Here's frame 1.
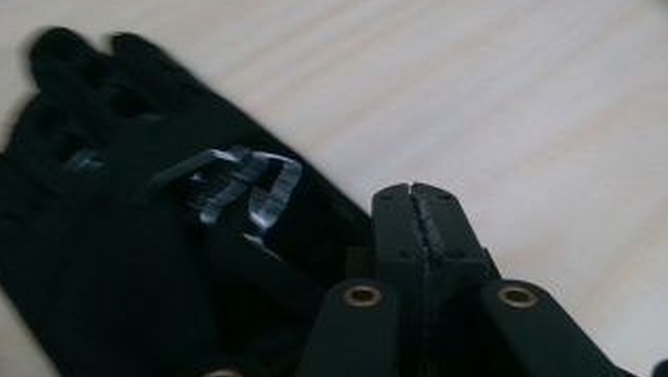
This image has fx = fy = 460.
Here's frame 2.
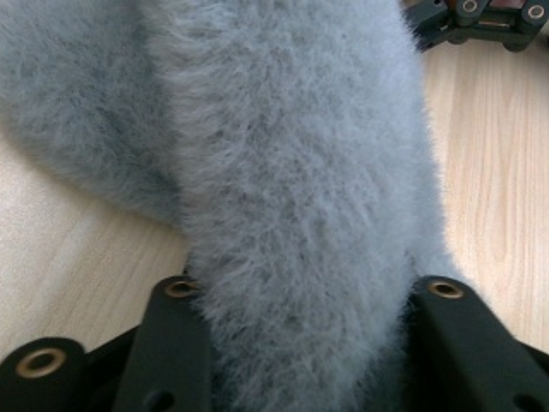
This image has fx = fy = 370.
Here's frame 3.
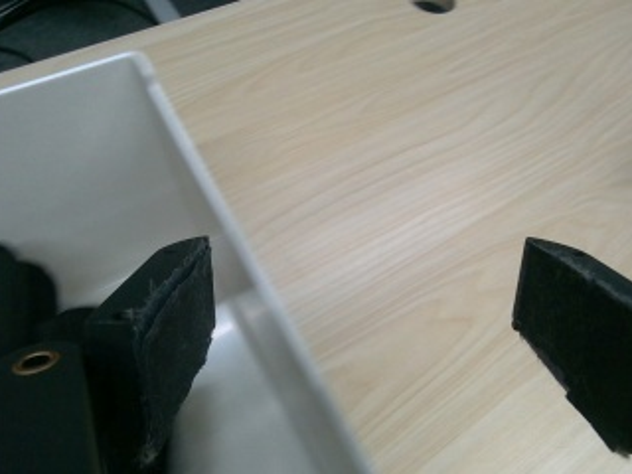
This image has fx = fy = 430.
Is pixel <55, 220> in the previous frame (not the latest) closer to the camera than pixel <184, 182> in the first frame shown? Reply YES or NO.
YES

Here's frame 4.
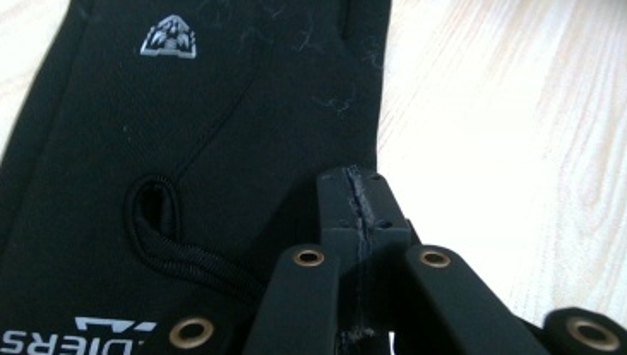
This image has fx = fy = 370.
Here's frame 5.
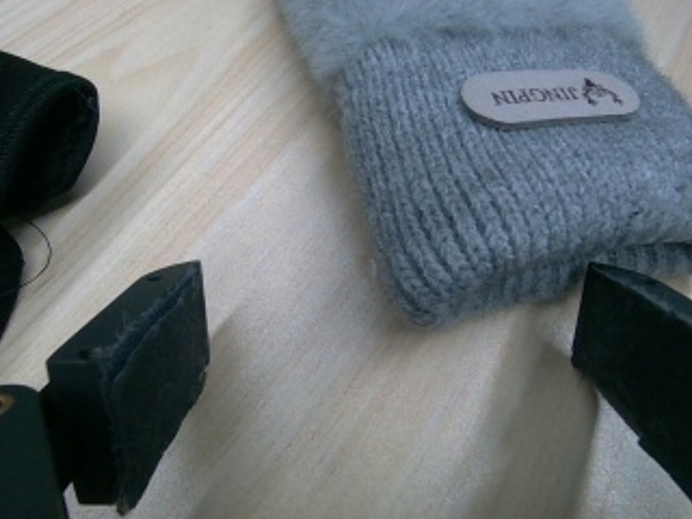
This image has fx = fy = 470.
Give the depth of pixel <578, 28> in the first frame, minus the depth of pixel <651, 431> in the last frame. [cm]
11.1 cm

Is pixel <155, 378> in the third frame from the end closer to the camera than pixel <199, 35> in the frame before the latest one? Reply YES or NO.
YES

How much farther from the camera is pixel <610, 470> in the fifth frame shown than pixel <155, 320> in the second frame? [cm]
2.7 cm

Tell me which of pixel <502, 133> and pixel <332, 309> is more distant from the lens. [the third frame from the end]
pixel <502, 133>

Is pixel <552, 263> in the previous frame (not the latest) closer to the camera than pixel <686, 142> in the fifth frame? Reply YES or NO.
NO

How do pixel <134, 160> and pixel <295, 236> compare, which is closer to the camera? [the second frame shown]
pixel <295, 236>

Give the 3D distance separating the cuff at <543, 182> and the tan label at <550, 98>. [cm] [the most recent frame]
2.2 cm

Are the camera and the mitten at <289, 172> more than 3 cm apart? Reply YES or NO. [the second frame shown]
YES

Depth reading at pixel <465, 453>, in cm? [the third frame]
24.0 cm

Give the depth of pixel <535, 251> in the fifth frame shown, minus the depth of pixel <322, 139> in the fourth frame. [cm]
-3.3 cm

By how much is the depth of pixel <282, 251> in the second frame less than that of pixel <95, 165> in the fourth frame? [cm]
3.0 cm

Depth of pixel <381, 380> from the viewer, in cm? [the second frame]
6.7 cm

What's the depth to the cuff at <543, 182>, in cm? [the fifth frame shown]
8.8 cm

